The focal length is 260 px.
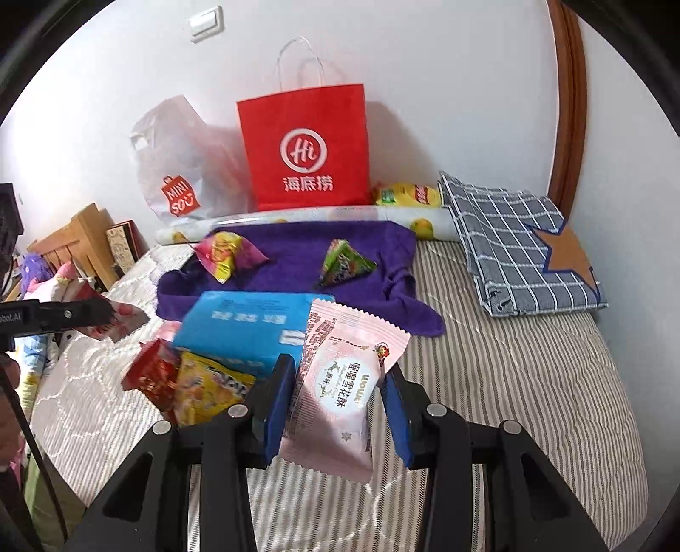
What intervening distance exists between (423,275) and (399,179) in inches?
10.92

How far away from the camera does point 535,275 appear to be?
11.70 inches

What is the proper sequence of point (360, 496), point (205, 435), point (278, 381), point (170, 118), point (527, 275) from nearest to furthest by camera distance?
1. point (205, 435)
2. point (278, 381)
3. point (360, 496)
4. point (527, 275)
5. point (170, 118)

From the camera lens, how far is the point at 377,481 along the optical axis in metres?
0.168

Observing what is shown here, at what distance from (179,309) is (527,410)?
43.0cm

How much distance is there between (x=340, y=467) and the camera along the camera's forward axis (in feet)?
0.304

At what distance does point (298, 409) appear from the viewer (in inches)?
4.01

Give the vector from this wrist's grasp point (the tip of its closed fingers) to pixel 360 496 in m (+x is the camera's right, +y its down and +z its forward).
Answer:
(0.018, 0.121, 0.030)

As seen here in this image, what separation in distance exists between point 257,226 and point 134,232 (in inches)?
25.25

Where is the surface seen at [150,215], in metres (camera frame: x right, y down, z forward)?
(-0.611, -0.264, 0.672)

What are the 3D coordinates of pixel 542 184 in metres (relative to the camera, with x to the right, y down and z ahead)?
(0.503, -0.270, 0.445)

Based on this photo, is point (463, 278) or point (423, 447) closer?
point (423, 447)

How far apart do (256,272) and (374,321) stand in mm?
311

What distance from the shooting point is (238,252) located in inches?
14.37

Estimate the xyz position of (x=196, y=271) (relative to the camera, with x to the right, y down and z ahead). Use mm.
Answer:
(-230, -39, 389)

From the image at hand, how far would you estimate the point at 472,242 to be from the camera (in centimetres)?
32.7

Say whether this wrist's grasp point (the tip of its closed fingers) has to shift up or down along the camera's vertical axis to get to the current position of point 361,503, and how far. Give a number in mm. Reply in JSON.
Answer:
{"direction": "down", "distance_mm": 125}

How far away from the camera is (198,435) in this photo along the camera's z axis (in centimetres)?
6.7

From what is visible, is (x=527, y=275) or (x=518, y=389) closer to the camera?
(x=518, y=389)

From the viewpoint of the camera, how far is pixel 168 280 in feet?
1.108

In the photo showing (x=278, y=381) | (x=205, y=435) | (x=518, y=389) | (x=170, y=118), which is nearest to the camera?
(x=205, y=435)

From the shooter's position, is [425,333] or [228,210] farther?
[228,210]

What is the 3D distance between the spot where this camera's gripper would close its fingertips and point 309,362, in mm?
24

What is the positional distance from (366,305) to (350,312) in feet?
0.498

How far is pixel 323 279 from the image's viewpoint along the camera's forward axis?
13.54 inches

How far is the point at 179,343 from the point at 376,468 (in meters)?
0.212

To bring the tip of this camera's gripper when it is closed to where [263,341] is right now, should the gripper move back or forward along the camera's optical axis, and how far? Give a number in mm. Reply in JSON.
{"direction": "forward", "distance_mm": 86}
